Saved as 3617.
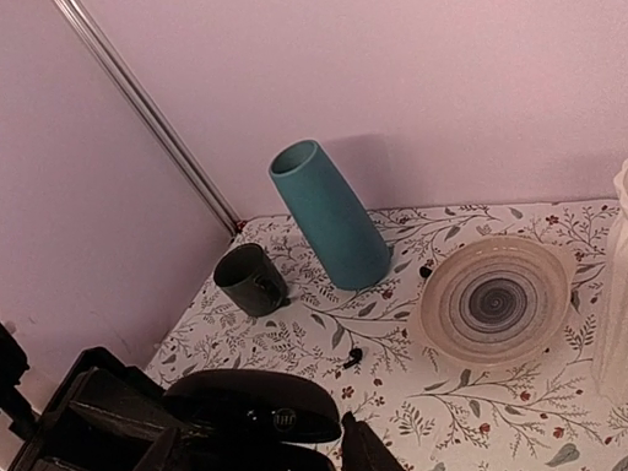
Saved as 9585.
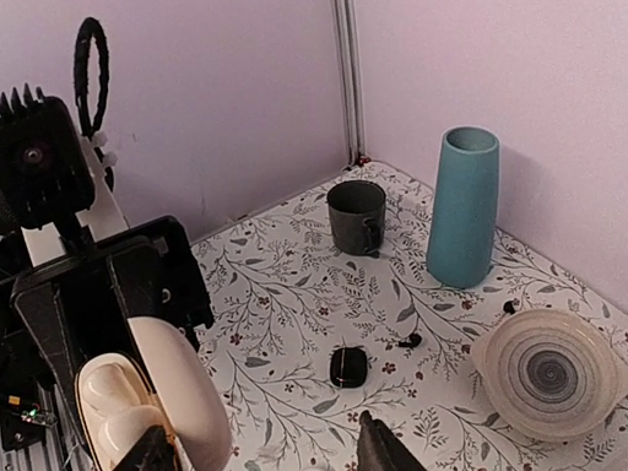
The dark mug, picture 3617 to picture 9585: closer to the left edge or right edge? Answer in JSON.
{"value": "right edge"}
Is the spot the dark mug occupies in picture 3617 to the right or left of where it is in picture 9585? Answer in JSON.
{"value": "left"}
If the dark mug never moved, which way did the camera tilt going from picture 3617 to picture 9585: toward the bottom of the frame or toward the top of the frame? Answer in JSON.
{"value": "toward the bottom of the frame"}
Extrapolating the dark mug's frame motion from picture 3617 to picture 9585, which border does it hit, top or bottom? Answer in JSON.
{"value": "top"}
